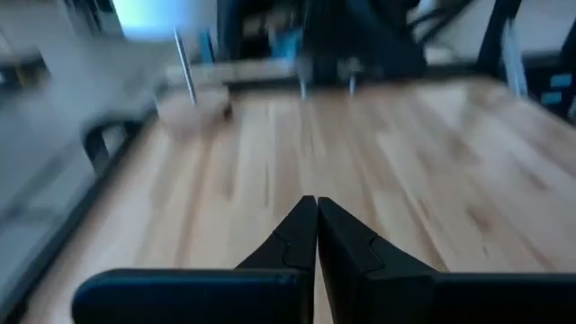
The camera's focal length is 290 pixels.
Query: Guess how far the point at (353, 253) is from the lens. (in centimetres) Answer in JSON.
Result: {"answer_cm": 6.6}
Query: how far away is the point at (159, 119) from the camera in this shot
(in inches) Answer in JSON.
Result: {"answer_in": 23.1}
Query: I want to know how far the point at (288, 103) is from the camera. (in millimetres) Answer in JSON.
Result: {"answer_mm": 618}
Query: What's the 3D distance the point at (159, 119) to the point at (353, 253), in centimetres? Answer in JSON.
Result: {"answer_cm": 60.0}
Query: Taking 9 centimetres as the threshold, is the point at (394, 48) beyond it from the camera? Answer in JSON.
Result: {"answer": true}
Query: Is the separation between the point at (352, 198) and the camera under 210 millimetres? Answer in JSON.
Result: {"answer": false}
